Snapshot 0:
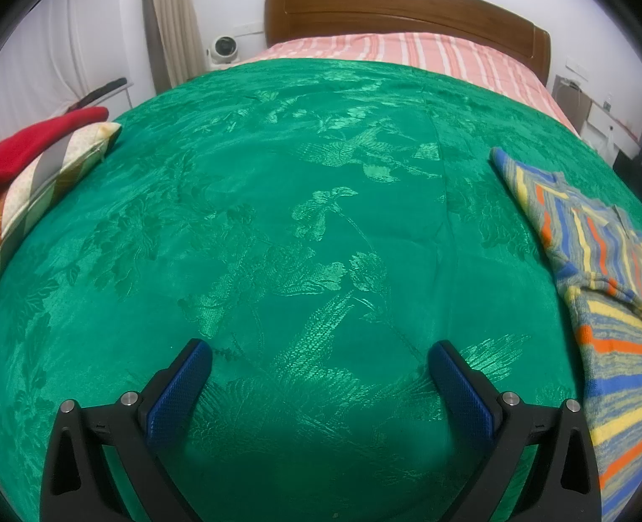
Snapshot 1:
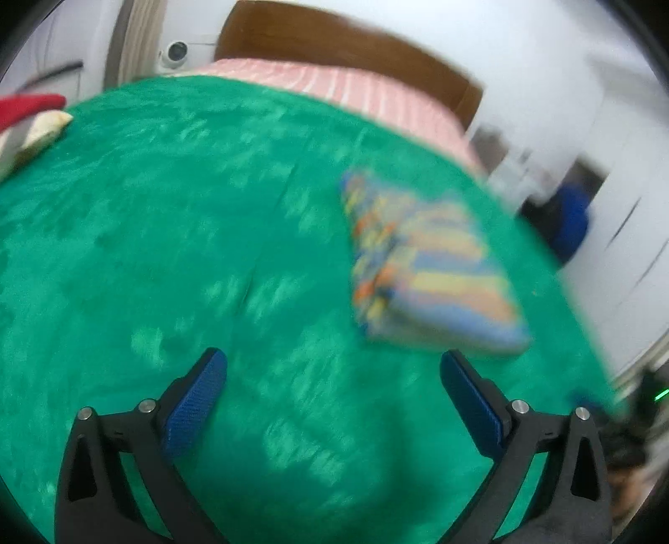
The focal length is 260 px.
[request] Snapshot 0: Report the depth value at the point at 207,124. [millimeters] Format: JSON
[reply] {"value_mm": 266}
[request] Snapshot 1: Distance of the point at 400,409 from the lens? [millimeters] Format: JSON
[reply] {"value_mm": 148}
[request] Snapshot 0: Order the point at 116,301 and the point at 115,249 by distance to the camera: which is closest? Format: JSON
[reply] {"value": "point at 116,301"}
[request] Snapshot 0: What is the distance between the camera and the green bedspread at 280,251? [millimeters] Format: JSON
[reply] {"value_mm": 134}
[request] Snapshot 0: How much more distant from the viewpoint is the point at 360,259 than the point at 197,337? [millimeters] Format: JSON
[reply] {"value_mm": 28}
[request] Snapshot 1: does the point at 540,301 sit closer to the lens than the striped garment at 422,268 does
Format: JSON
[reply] {"value": false}
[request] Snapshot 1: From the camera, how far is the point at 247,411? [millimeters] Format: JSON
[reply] {"value_mm": 117}
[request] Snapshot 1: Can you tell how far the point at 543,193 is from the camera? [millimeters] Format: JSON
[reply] {"value_mm": 1512}
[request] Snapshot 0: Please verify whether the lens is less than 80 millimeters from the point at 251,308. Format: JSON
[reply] {"value": false}
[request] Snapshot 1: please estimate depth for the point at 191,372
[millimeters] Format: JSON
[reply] {"value_mm": 79}
